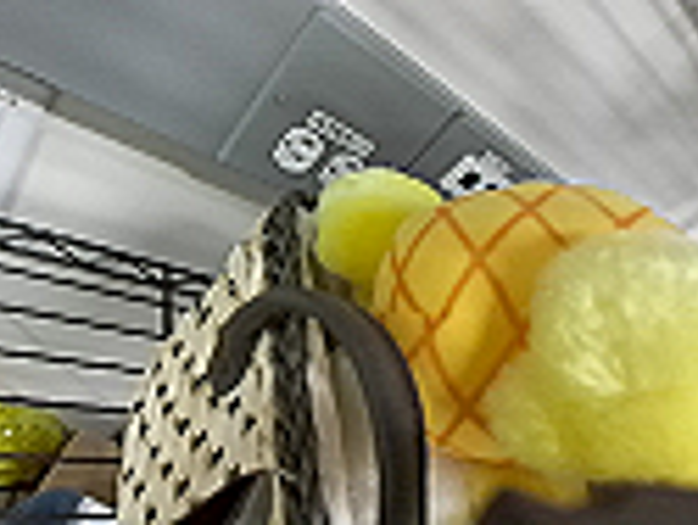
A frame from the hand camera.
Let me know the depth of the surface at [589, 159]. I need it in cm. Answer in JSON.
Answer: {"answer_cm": 49.9}
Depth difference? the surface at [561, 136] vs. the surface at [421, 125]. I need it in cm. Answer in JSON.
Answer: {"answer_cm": 9.5}
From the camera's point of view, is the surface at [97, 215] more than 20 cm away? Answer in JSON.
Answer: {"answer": true}
